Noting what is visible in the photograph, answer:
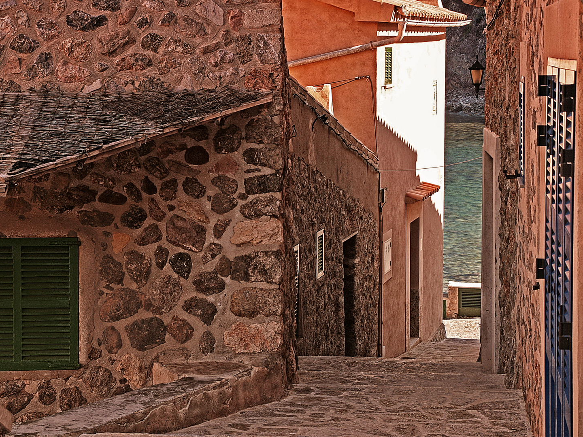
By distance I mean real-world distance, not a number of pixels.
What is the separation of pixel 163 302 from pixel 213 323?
0.42 meters

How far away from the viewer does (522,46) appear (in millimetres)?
10967

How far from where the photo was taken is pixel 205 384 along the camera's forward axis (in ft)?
33.8

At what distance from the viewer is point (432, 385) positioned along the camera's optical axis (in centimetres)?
1372

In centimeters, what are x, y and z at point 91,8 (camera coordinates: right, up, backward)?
(-151, 159, -1137)

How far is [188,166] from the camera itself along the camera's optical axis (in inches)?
452

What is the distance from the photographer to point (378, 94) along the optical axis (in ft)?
87.0

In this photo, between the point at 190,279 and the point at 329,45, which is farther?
the point at 329,45

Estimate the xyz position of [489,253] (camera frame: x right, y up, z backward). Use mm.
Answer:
(2208, -390, -16743)

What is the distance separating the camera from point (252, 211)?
11.6 meters

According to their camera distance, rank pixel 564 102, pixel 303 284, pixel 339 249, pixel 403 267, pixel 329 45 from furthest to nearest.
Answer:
pixel 403 267, pixel 329 45, pixel 339 249, pixel 303 284, pixel 564 102

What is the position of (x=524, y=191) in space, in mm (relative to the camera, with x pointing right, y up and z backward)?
(1661, 192, -10733)

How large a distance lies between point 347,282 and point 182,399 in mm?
13412

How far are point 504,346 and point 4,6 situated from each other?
586cm

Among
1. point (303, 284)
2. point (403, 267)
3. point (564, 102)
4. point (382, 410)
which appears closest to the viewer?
point (564, 102)

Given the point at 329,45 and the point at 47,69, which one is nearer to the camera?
the point at 47,69

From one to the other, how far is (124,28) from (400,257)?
20.2 meters

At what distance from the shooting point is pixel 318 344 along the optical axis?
60.8 ft

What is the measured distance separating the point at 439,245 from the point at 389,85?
1452 cm

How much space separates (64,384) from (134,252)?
3.82 feet

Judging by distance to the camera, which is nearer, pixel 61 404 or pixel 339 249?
pixel 61 404

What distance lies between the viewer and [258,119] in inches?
451

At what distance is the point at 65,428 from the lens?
8.23 meters
